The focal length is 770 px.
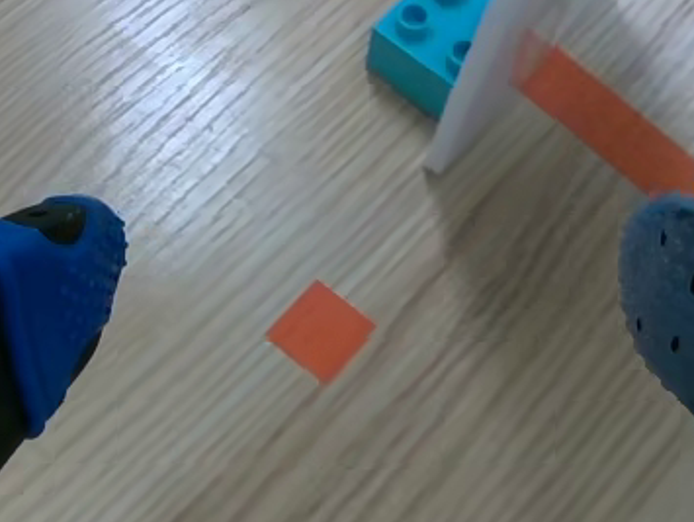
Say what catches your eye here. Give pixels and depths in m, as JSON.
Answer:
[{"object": "brick", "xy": [452, 14], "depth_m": 0.199}]

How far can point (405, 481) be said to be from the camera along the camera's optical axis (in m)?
0.19

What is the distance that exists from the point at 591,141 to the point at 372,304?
78 millimetres

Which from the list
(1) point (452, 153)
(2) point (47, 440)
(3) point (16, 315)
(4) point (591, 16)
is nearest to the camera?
(3) point (16, 315)

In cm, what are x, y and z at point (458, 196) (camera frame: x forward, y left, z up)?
(20.7, -3.0, 1.8)

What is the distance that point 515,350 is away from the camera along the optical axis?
198mm

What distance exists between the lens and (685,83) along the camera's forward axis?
22.3 centimetres

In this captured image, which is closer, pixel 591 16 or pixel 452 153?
pixel 452 153

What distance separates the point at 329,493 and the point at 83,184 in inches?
3.90

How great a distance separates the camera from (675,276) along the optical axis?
10.8cm

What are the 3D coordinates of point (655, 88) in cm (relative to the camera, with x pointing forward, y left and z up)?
(22.1, -8.9, 5.0)

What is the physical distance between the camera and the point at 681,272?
10.7 cm

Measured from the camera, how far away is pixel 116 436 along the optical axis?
18.3 centimetres

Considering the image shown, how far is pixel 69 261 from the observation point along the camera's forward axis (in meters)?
0.10

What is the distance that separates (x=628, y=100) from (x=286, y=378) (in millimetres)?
124

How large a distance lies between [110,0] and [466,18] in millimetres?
100

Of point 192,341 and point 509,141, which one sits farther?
point 509,141

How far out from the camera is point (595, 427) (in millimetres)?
195
